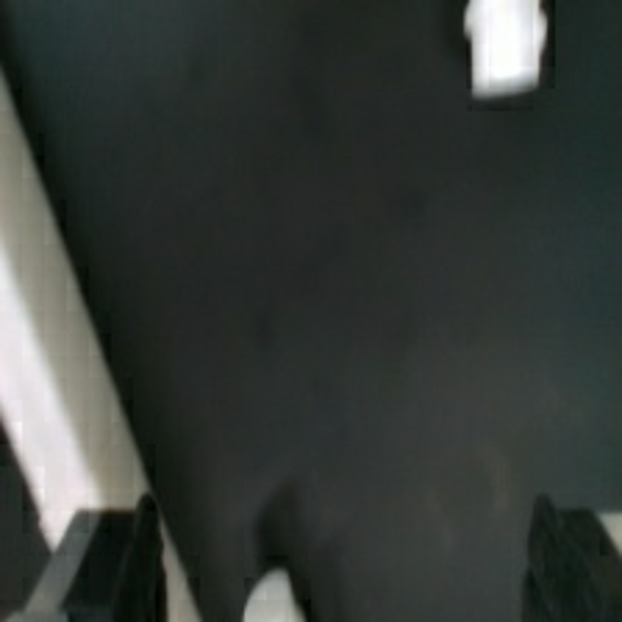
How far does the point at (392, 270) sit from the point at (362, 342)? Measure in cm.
2.0 cm
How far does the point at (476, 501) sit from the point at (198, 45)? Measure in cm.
14.6 cm
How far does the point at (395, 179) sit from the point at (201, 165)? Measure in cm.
7.1 cm
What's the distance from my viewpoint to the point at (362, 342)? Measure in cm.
17.1 cm
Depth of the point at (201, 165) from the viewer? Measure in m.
0.160 m
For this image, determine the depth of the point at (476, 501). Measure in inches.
7.1 in
